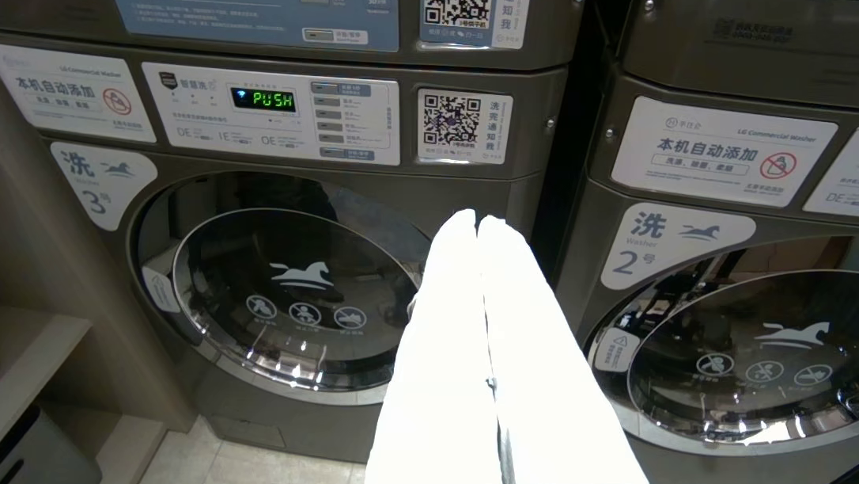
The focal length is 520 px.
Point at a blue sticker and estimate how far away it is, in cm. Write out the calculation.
Position in the image: (331, 13)
Edge pixels: (121, 13), (397, 13)
Span in pixels = 397 - 121 = 276 px
Real span ≈ 27.9 cm
Depth = focal length * real span / span in pixels = 520 * 27.9 / 276 = 52.6 cm
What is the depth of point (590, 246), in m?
0.67
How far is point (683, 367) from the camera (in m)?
0.82
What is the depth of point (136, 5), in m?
0.51
